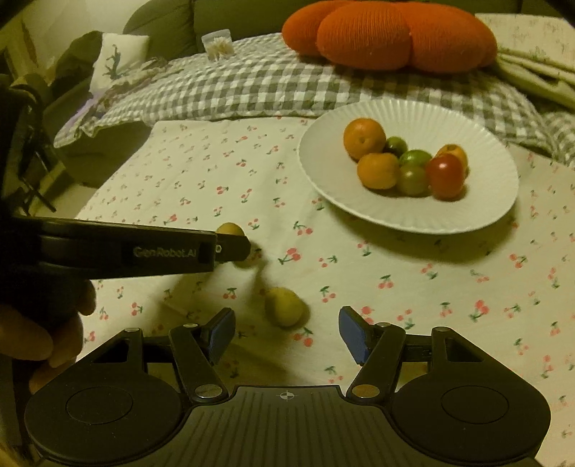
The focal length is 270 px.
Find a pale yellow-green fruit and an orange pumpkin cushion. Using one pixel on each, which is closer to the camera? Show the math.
Pale yellow-green fruit: at (284, 305), depth ≈ 17.1 cm
Orange pumpkin cushion: at (362, 35), depth ≈ 24.2 cm
Compare the depths: 17.1 < 24.2
Answer: pale yellow-green fruit
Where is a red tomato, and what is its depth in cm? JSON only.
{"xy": [444, 171], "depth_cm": 18.2}
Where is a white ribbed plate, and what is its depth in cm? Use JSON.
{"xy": [428, 127], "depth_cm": 25.2}
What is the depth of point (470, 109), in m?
0.247
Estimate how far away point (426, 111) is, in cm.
25.4
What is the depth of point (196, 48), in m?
0.822
